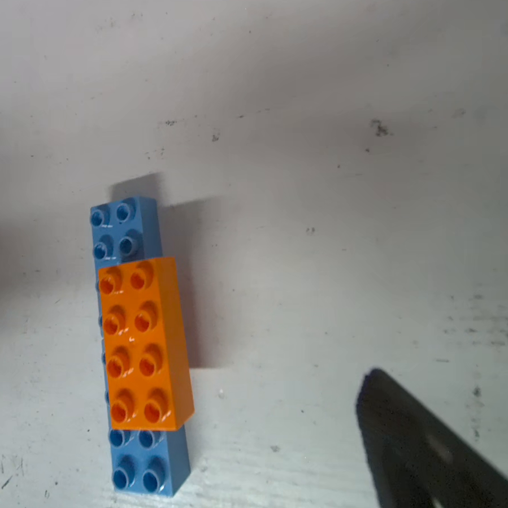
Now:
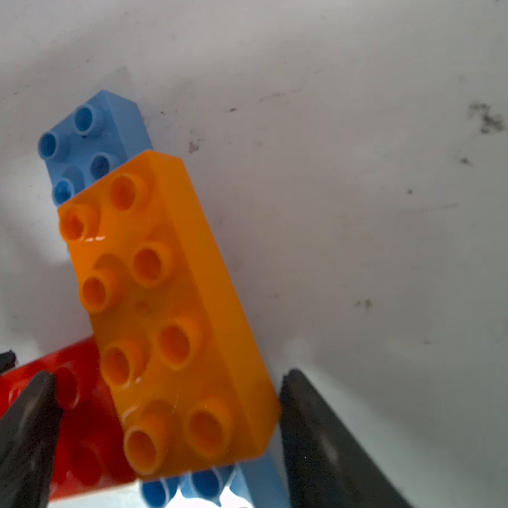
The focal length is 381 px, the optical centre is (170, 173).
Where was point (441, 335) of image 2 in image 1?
[351, 245]
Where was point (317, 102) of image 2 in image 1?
[291, 114]
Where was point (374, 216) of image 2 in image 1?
[319, 180]
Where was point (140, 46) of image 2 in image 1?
[184, 74]
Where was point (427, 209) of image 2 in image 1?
[347, 176]
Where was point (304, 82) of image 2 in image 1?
[284, 103]
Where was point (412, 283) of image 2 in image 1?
[337, 217]
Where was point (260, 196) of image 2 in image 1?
[255, 168]
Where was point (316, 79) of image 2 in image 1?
[291, 101]
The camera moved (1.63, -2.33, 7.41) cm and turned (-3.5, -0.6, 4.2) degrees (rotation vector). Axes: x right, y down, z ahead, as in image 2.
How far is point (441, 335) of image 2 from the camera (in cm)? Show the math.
Match in image 1: (351, 245)
Lens distortion: small, but non-square pixels can throw off triangulation
Depth by eye ≈ 9.2 cm
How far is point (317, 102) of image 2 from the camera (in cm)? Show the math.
Match in image 1: (291, 114)
Lens distortion: small
Without the rotation = (291, 114) rotated by (3.5, 0.6, -4.2) degrees = (291, 81)
Parallax in x = 291 − 317 = -26 px
Pixels from centre = 291 − 170 = 121 px
Depth = (focal length × move right − pixels from centre × move ahead) ÷ parallax = (381 × 1.63 − 121 × 7.41) ÷ (-26) = (621.03 − 896.61) ÷ (-26) = -275.58 ÷ (-26) = 10.6 cm
